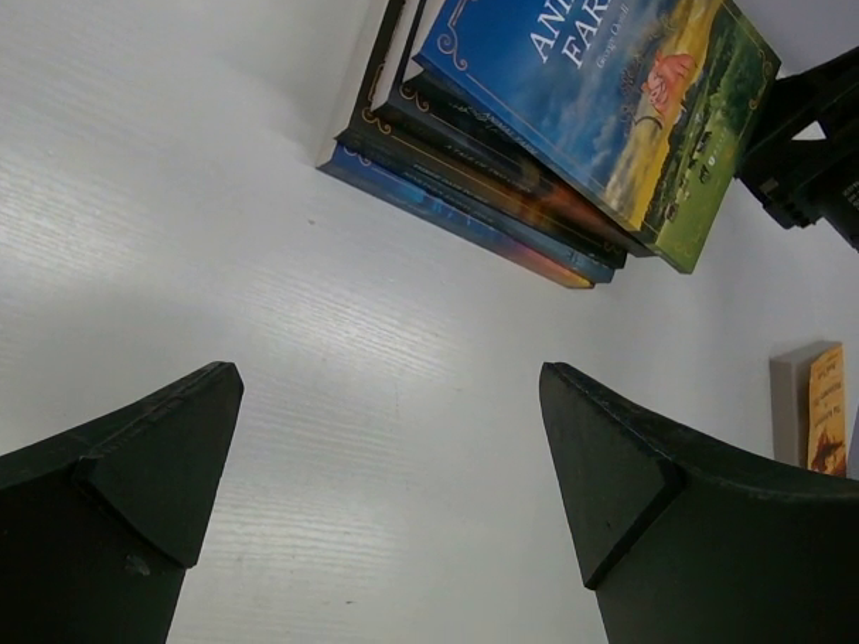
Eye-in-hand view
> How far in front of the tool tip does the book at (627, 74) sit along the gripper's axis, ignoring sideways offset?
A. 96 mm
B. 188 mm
B
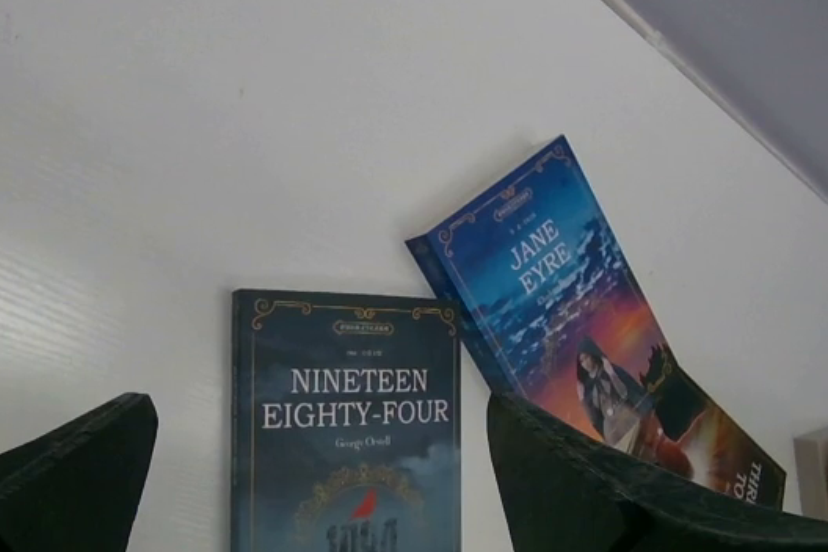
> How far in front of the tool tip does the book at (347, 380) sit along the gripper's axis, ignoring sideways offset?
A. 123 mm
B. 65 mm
A
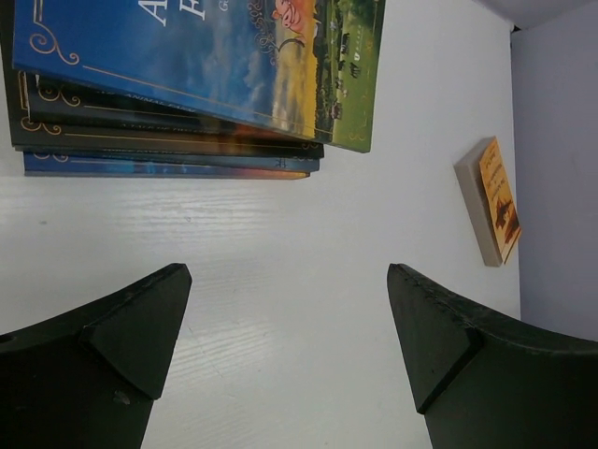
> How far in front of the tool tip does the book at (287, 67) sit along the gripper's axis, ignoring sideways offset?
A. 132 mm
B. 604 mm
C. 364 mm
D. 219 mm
A
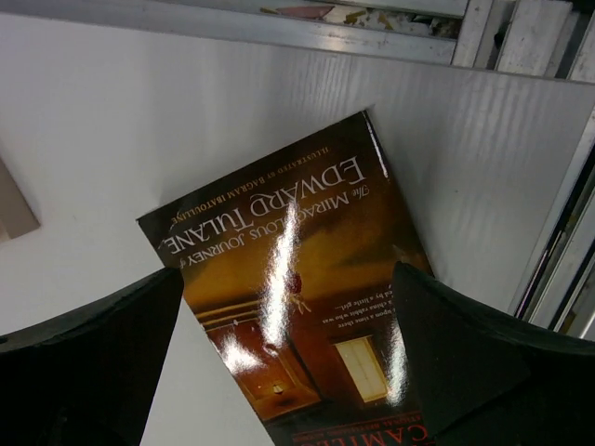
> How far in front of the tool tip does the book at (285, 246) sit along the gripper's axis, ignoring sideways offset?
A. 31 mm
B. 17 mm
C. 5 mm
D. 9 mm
A
